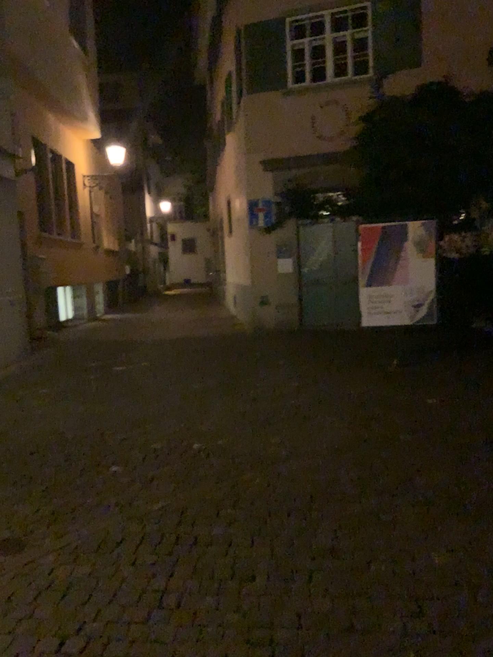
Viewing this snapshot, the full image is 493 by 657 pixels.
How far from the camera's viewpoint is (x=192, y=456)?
423 cm

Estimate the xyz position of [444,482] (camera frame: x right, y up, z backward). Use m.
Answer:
(1.35, -1.10, -3.76)

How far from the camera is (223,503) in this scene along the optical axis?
3432 mm

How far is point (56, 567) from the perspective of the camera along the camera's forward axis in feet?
8.96

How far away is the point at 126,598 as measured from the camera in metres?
2.48

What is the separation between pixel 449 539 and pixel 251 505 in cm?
114

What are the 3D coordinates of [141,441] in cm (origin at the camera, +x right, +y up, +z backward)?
(-86, -99, -455)

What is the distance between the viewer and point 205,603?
244 centimetres

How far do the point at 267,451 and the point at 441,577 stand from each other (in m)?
1.86

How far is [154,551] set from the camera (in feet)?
9.39

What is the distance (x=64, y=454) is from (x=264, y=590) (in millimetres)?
2262

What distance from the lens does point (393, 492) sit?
11.8ft

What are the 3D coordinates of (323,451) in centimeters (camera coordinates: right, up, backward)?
(61, -103, -434)

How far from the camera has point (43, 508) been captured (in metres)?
3.37

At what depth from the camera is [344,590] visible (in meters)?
2.55
